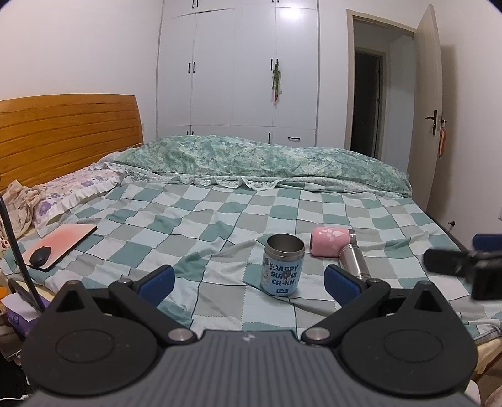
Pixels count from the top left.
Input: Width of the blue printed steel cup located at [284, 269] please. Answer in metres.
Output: 0.076 metres
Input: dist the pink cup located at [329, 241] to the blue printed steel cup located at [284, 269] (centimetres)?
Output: 19.9 centimetres
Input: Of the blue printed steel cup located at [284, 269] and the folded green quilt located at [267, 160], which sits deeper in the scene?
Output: the folded green quilt
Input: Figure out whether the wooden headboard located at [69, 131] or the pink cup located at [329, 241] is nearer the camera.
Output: the pink cup
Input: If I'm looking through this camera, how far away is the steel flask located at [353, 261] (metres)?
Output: 0.491 metres
